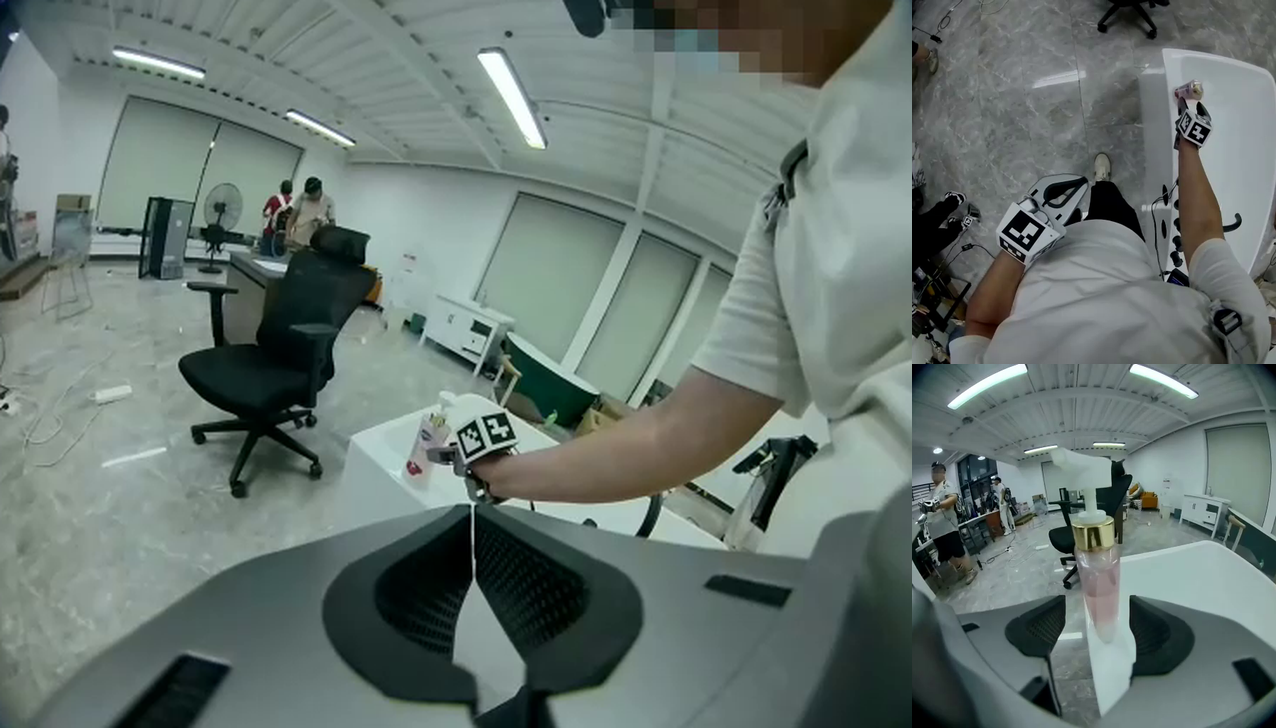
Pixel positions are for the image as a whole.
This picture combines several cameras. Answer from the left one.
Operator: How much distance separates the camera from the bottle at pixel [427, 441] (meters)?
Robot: around 0.539 meters
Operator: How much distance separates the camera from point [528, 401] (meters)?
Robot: around 1.902 meters
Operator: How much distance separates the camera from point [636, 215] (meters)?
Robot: around 2.553 meters
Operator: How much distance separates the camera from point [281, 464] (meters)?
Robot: around 1.073 meters
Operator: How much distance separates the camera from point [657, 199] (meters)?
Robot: around 2.283 meters
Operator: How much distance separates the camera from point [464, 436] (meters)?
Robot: around 0.423 meters
